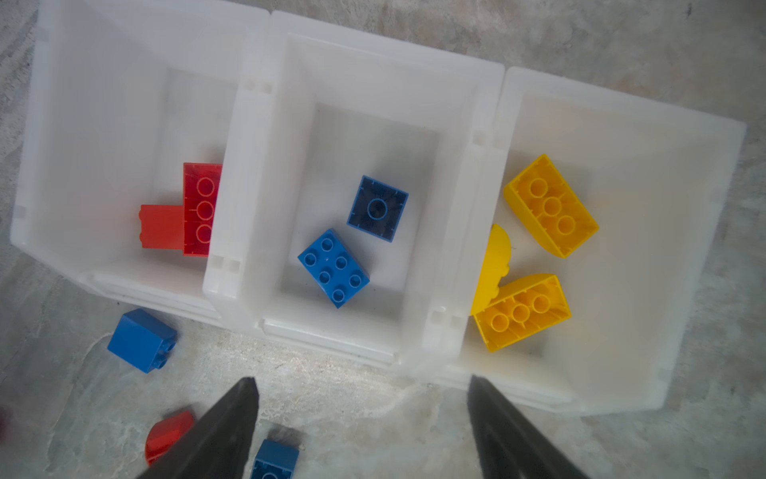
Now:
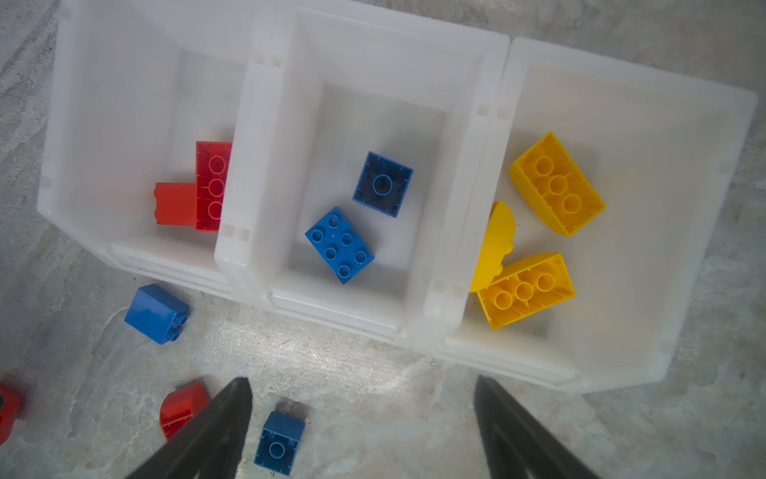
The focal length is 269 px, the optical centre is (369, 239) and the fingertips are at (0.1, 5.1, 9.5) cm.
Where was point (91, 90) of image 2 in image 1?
[71, 113]
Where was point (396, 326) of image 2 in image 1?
[393, 352]
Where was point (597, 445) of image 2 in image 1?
[594, 463]
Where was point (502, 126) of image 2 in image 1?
[498, 154]
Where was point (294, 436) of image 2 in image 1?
[288, 465]
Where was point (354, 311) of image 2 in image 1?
[349, 338]
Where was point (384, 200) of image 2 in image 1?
[379, 224]
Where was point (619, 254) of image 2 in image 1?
[614, 278]
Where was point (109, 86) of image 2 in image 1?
[90, 109]
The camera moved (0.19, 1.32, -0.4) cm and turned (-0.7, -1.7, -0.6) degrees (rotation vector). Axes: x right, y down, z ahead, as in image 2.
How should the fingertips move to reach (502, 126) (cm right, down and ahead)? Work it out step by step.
Same point in image 1: (498, 154)
Lens distortion: small, but non-square pixels can throw off triangulation
Depth by eye ≈ 13.9 cm
Right of the camera ≈ 6.9 cm
Down from the camera ≈ -5.5 cm
From the fingertips = (right, down, depth) − fingertips = (6.9, -5.5, 13.9) − (0.1, 5.1, 9.5) = (6.8, -10.6, 4.4) cm
Would closing now pinch that exact spot? no
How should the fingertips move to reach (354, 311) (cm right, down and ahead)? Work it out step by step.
Same point in image 1: (349, 338)
Lens distortion: small, but non-square pixels can throw off triangulation
Depth by eye ≈ 18.7 cm
Right of the camera ≈ -1.0 cm
Down from the camera ≈ 4.7 cm
From the fingertips = (right, down, depth) − fingertips = (-1.0, 4.7, 18.7) − (0.1, 5.1, 9.5) = (-1.1, -0.4, 9.2) cm
Would closing now pinch that exact spot? no
